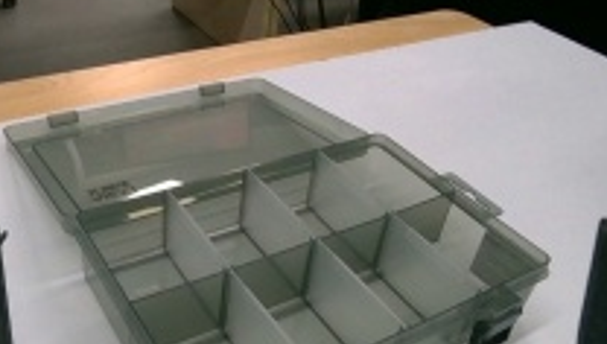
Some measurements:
Note to self: check how much farther the spot at (313, 65) is from the camera than the spot at (474, 304).
A) 169 millimetres B) 277 millimetres
B
Distance from camera: which is greater, the spot at (211, 16) or the spot at (482, 339)?
A) the spot at (211, 16) B) the spot at (482, 339)
A
What's the range from the camera to the spot at (515, 196)?
A) 237 millimetres B) 440 millimetres
B
In this picture, how far from the camera is the spot at (342, 138)?
A) 432 millimetres B) 219 millimetres
A
how far away is the spot at (211, 16) from the spot at (412, 126)
A) 954 millimetres B) 1665 millimetres C) 2904 millimetres
B
Determine whether the spot at (412, 126) is located at a distance greater than 1000 millimetres from the camera.
A) No B) Yes
A
How far are the spot at (482, 339) and the spot at (342, 138) from each other?
A) 111 millimetres B) 174 millimetres C) 273 millimetres
B
